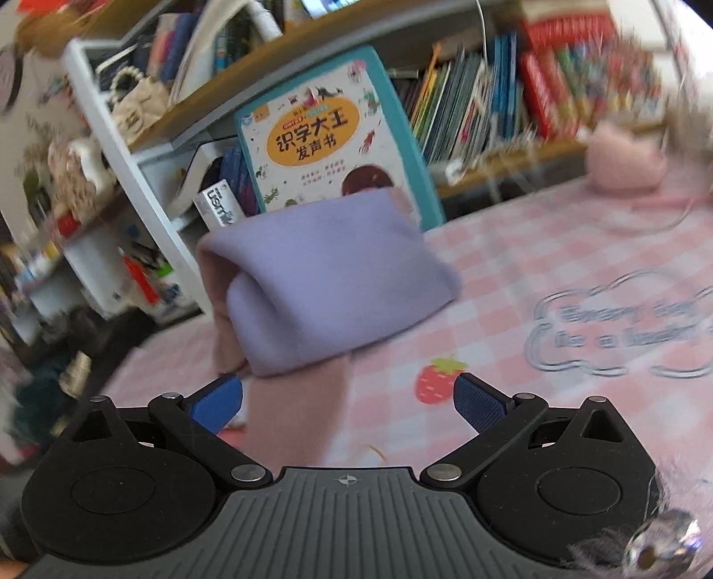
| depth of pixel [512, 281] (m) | 0.260 |
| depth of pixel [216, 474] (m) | 0.053 |
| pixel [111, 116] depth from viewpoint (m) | 0.411 |
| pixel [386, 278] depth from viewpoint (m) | 0.308 |
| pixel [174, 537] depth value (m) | 0.035 |
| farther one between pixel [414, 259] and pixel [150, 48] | pixel [150, 48] |
